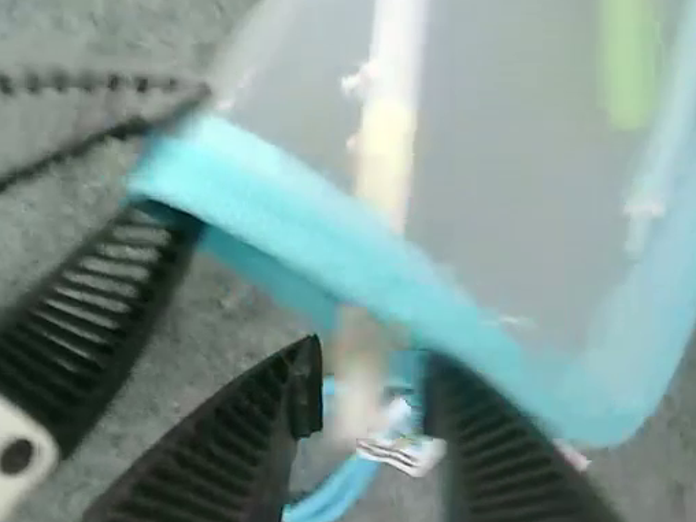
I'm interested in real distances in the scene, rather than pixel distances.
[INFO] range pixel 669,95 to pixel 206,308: 6.9 inches
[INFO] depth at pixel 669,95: 8.1 inches
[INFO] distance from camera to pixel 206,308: 8.6 inches
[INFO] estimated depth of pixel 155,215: 5.7 inches
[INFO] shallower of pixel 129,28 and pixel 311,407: pixel 311,407
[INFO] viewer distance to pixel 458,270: 8.5 inches
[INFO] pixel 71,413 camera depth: 4.9 inches
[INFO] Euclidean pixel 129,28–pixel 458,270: 5.2 inches
